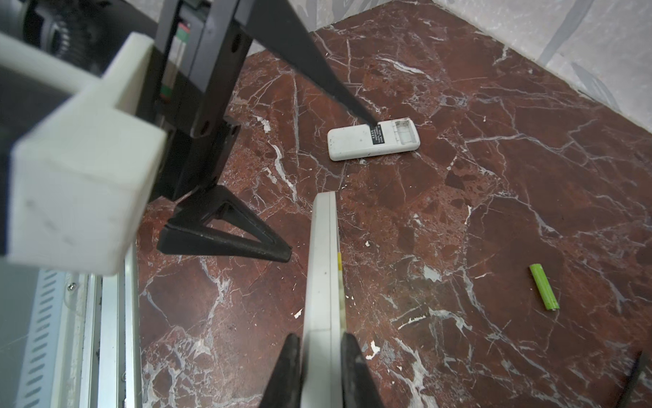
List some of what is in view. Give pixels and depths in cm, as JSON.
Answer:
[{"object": "green battery", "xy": [544, 287], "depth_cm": 26.1}]

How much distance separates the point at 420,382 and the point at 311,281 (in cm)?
20.1

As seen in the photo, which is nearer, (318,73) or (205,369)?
(318,73)

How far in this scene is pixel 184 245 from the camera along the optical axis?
0.472 feet

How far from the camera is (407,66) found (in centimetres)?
47.1

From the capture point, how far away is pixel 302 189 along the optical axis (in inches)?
14.01

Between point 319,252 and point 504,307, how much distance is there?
246 millimetres

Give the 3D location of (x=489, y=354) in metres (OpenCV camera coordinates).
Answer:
(0.159, 0.138, 0.244)

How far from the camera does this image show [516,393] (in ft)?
0.748

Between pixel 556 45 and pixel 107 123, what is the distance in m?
0.637

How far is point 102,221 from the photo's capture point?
5.5 centimetres

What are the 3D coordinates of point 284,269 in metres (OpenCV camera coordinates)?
(-0.052, 0.076, 0.300)

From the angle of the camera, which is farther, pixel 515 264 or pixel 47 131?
pixel 515 264

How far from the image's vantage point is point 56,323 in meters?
0.287

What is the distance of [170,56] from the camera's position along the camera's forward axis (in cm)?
10.6

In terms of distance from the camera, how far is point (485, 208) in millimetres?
318

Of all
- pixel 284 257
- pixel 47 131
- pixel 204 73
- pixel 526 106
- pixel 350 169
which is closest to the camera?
pixel 47 131

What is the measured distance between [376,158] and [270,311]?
246mm
